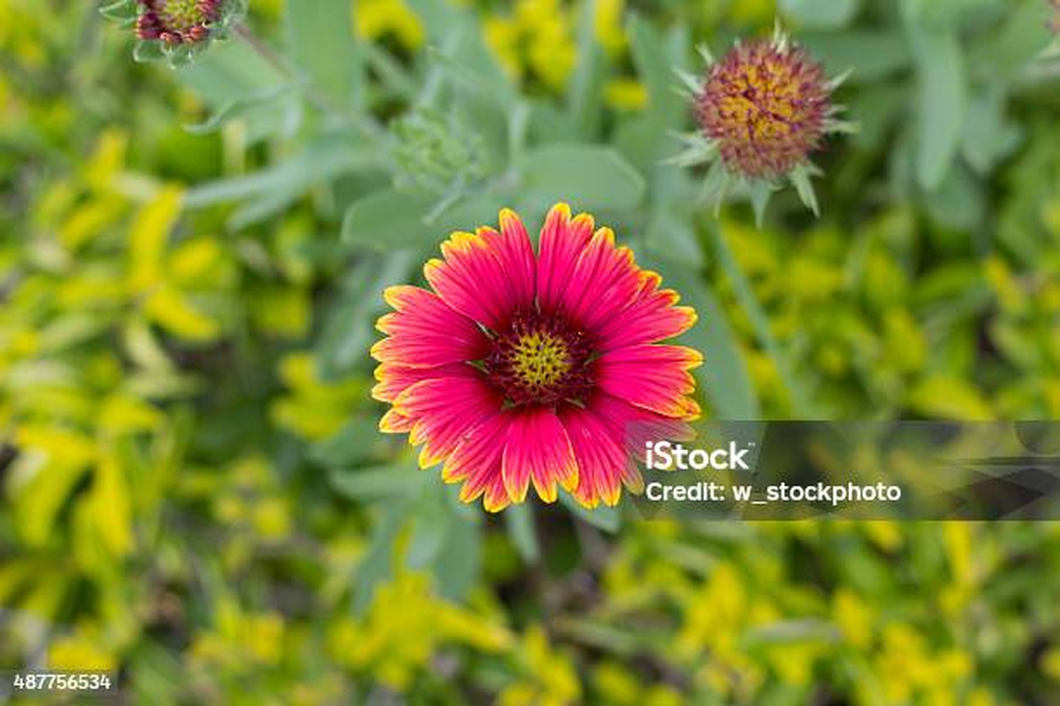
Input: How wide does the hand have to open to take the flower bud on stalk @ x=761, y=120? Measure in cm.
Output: 3 cm
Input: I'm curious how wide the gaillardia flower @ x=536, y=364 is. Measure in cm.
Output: 6 cm
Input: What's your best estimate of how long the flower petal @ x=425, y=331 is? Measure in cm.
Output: 2 cm
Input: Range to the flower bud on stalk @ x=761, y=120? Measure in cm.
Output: 29 cm
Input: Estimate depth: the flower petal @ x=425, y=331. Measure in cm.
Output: 26 cm
